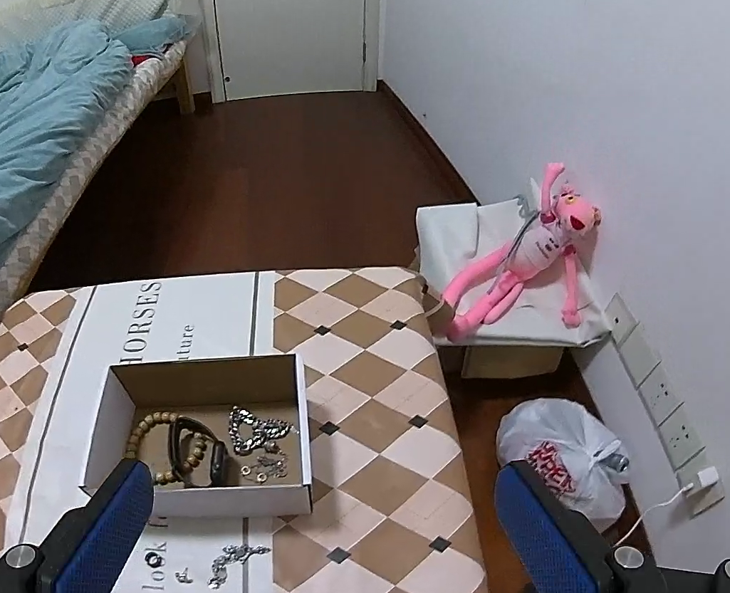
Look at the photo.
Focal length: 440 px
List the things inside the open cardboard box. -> beaded bracelet, black band, silver-coloured jewelry
how far away is the white plastic bag @ [561, 463] from the camera in this shot
Use a full sentence. -> In this image, the depth of the white plastic bag @ [561, 463] is roughly 63.4 cm.
Estimate how far from the lens the pink plush toy @ [526, 255] is. Use a full sentence. -> The camera is separated from the pink plush toy @ [526, 255] by 88.5 cm.
What distance is the small earring @ [183, 576] from the camera at? Use a full sentence. -> Relative to the camera, the small earring @ [183, 576] sits at a depth of 27.7 cm.
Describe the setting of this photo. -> It is a bedroom with a dark reddish-brown floor, pale walls and a bed with blue bedding.
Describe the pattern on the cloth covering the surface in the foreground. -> brown and pale diamonds with small dark squares
What distance separates the table @ [384, 426] from the camera? Use a full sentence. -> In camera coordinates, the table @ [384, 426] has a depth of 39.6 cm.
